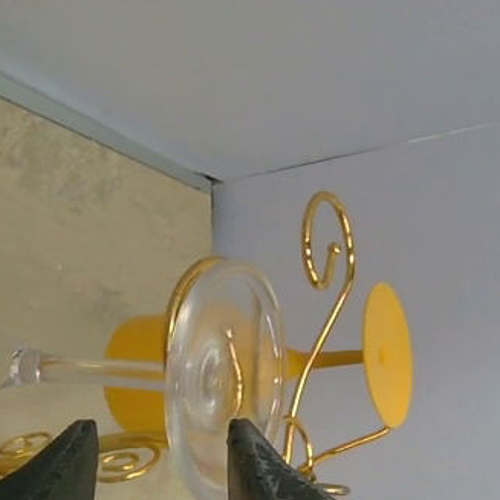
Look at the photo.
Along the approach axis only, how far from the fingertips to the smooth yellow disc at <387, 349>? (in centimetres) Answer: 12.1
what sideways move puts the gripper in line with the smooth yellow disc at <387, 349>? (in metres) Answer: right 0.110
